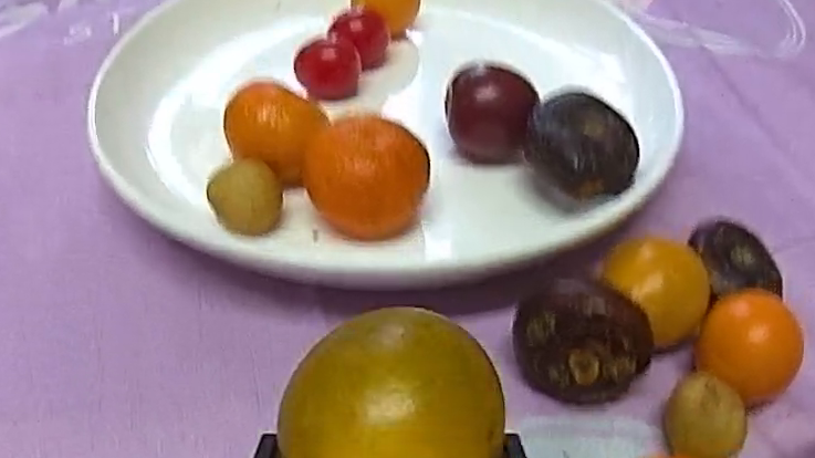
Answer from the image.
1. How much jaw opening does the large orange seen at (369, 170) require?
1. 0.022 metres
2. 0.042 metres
2
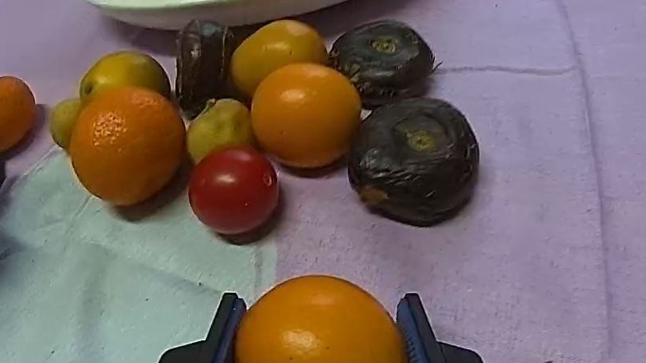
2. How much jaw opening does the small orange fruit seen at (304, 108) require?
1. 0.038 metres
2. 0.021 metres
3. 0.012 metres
1
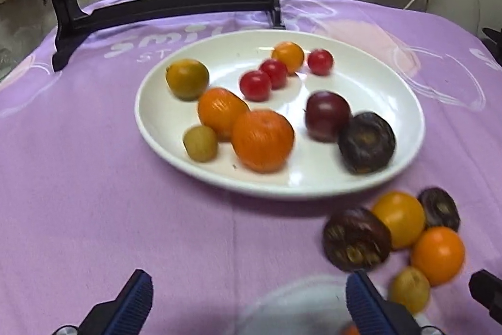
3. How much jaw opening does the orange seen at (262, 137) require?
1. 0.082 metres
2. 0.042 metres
2
